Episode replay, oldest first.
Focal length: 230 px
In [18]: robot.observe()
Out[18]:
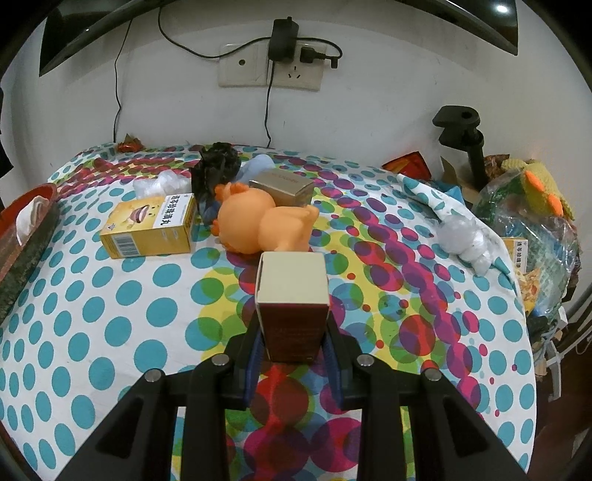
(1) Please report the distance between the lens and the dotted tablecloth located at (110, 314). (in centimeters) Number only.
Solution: 12.7
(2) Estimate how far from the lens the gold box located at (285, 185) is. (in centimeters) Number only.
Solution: 18.2
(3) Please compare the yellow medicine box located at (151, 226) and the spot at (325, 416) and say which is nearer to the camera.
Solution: spot at (325, 416)
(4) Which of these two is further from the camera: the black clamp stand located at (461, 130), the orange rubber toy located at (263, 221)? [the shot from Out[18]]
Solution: black clamp stand
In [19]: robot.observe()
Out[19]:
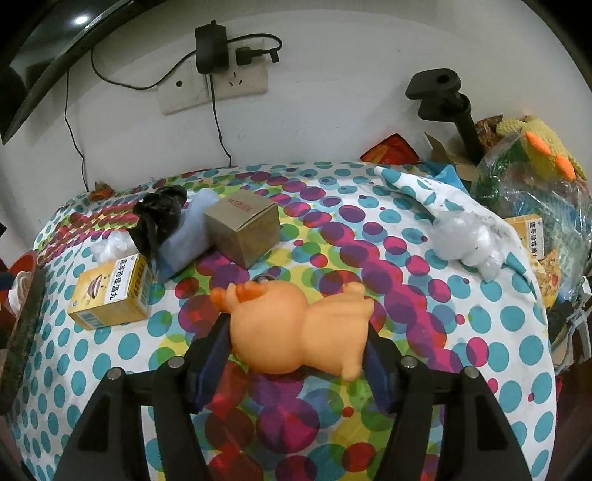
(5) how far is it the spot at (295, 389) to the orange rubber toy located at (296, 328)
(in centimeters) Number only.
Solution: 4.9
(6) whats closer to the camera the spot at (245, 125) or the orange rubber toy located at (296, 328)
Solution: orange rubber toy located at (296, 328)
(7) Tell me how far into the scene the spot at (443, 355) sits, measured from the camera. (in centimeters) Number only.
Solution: 11.5
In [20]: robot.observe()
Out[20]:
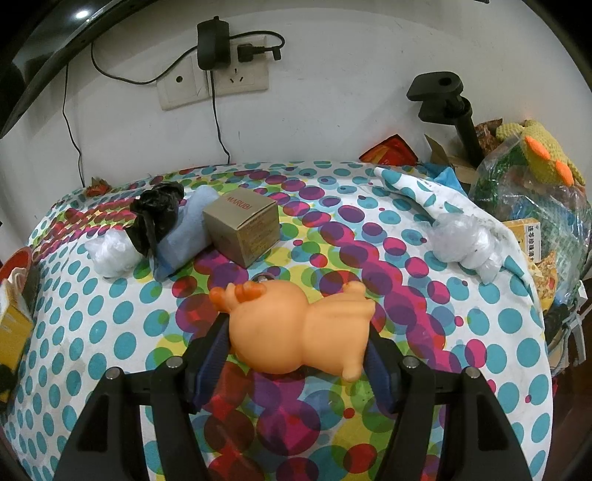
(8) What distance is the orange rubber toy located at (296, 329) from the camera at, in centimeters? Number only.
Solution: 9.4
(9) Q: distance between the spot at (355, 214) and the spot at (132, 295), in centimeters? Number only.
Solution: 23.0
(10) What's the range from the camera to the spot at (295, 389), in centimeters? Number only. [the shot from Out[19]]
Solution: 11.5
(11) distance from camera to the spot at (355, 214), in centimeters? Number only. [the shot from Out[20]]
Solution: 22.5
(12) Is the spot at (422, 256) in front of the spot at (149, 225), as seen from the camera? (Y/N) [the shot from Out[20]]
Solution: N
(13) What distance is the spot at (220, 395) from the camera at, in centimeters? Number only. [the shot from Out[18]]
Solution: 6.1
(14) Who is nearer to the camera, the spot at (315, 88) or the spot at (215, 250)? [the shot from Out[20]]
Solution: spot at (215, 250)
